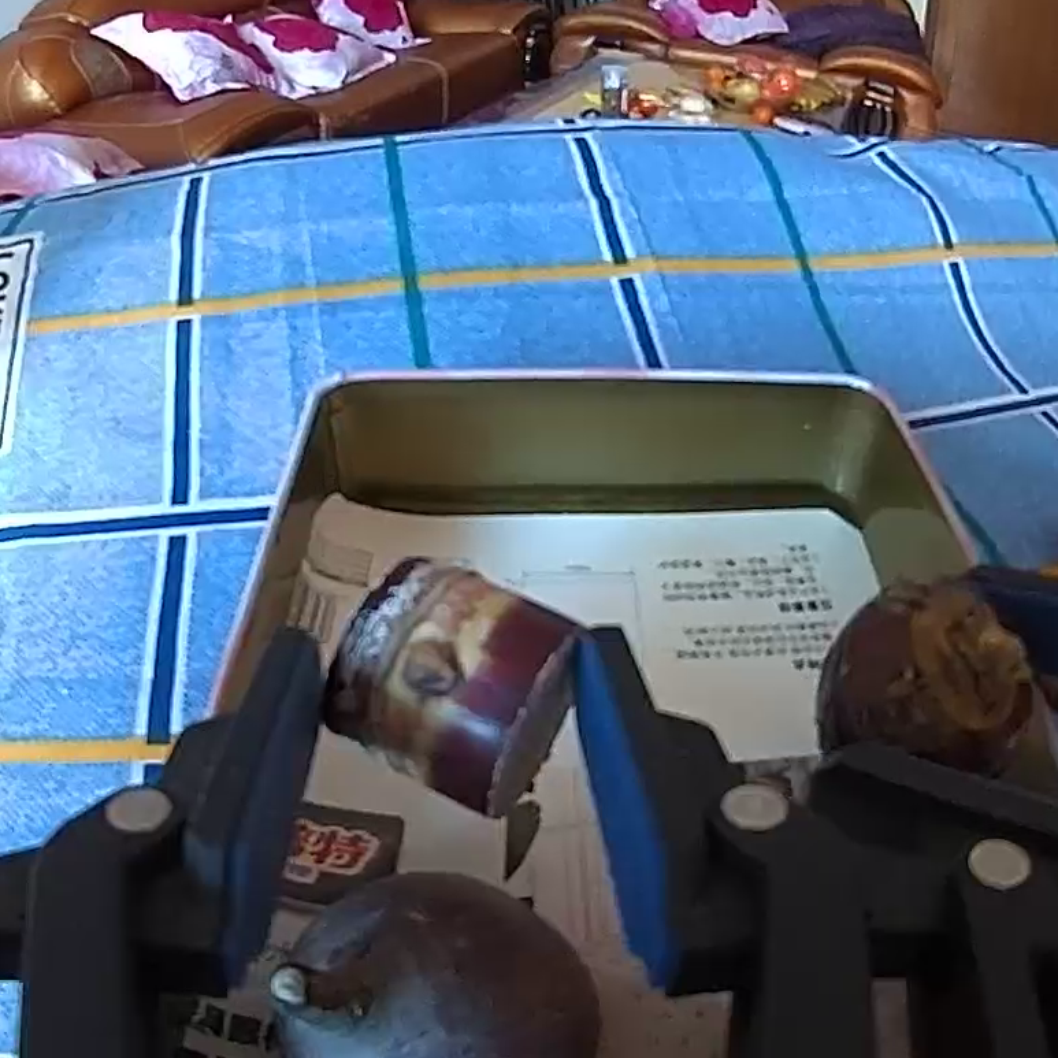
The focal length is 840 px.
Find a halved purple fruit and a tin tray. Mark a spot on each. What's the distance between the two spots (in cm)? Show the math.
Halved purple fruit: pixel (449, 690), depth ≈ 11.0 cm
Tin tray: pixel (880, 464), depth ≈ 19.8 cm
Offset in the image plane ≈ 11.7 cm
Depth offset = 19.8 − 11.0 = 8.8 cm
Straight-line distance = √(offset in the image plane² + depth offset²) = √(11.7² + 8.8²) = 14.6 cm
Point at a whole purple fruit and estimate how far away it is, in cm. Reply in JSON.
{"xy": [435, 1025], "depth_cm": 8.9}
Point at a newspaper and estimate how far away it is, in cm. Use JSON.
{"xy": [730, 601], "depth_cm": 20.4}
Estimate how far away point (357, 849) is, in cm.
15.3
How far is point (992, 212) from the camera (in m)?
0.32
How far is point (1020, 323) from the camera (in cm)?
30.2
